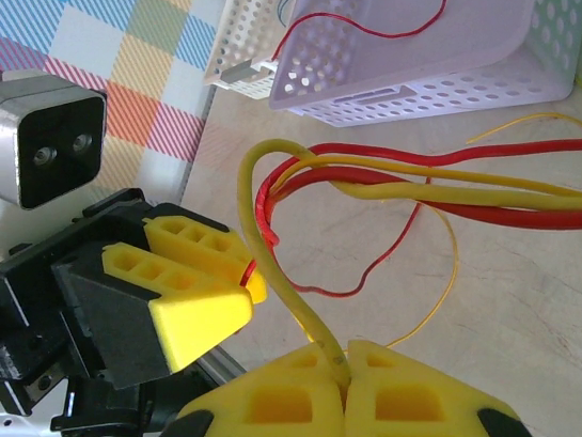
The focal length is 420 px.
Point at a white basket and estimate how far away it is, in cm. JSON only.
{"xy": [250, 28], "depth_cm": 60.1}
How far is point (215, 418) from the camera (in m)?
0.063
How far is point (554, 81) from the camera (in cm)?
24.8
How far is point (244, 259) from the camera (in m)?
0.189
